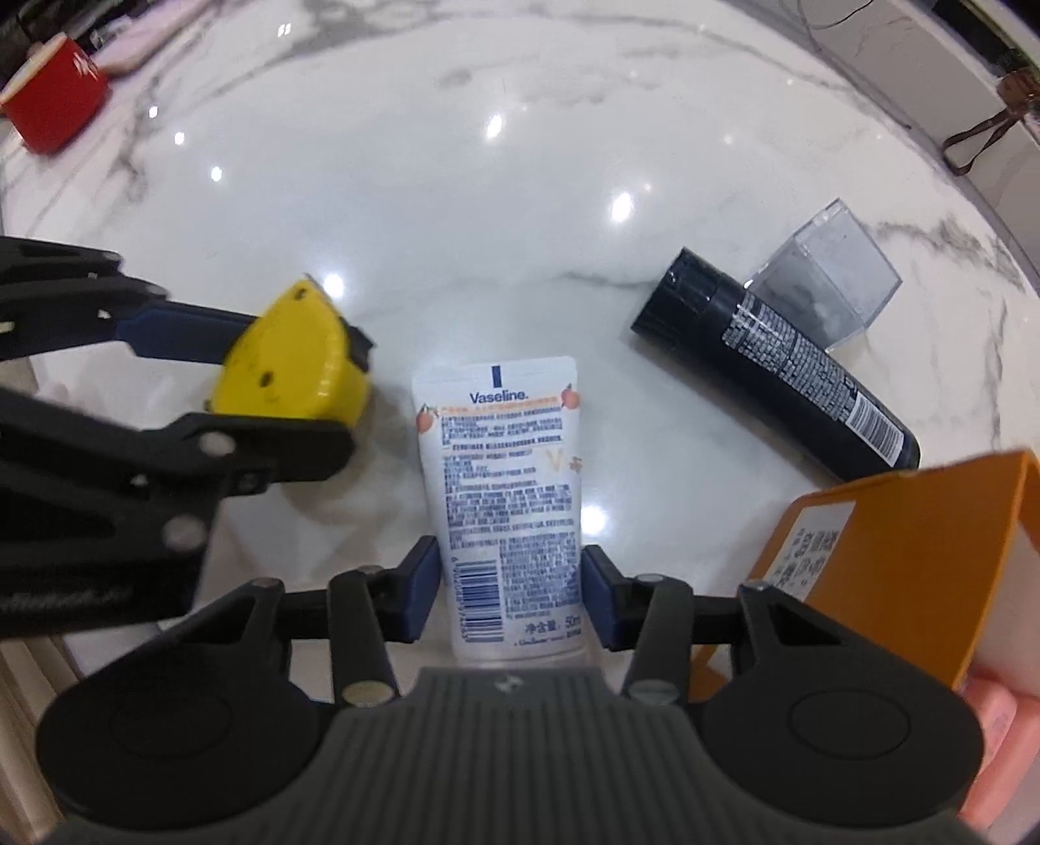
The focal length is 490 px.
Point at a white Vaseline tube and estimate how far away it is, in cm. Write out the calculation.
Pixel: (506, 493)
Edges: (431, 522), (580, 510)
Size in pixels = √((580 - 431)² + (522 - 510)²) = 149 px
Real size ≈ 4.2 cm
Distance from the camera = focal length × real size / size in pixels = 490 × 4.2 / 149 = 13.8 cm
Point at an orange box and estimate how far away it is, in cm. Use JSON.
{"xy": [910, 538], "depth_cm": 9.2}
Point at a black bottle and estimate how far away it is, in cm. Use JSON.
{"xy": [780, 363], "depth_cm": 15.6}
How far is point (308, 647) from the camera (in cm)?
15.6
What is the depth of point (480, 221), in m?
0.202
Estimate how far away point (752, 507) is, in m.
0.178
